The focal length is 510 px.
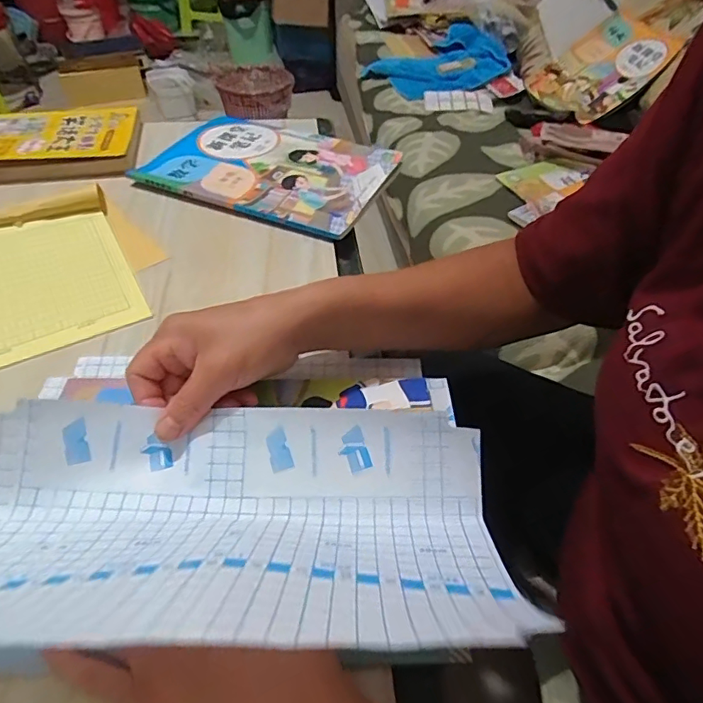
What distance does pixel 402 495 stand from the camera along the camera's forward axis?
304 mm

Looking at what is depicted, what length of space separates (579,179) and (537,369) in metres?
0.424

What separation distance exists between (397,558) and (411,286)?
18.7 centimetres

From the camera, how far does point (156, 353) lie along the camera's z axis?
318 millimetres

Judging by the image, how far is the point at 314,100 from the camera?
220.3cm

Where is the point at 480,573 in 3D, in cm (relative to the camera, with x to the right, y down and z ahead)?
(6.2, 10.7, 24.5)

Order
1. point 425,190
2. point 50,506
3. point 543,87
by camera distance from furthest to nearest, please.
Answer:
point 543,87, point 425,190, point 50,506

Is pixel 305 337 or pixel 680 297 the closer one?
pixel 680 297

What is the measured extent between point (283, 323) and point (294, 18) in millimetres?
2136

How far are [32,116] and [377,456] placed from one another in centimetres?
64.3

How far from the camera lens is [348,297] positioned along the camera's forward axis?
1.138ft

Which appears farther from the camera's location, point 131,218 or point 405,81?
point 405,81

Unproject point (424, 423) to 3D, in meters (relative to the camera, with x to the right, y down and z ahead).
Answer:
(0.043, 0.043, 0.301)

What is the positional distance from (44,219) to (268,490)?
38.6cm

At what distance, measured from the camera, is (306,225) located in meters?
0.505

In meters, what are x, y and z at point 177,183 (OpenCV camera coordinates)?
(-0.190, -0.184, 0.555)

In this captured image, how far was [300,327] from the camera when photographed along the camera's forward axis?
1.078ft

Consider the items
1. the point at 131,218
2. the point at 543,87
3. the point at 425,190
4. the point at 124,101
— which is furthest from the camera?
the point at 124,101

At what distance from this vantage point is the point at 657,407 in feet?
0.814

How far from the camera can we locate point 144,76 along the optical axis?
2.226 metres

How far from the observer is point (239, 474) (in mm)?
311

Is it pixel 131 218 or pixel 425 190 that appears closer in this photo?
pixel 131 218

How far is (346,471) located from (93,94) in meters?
2.396
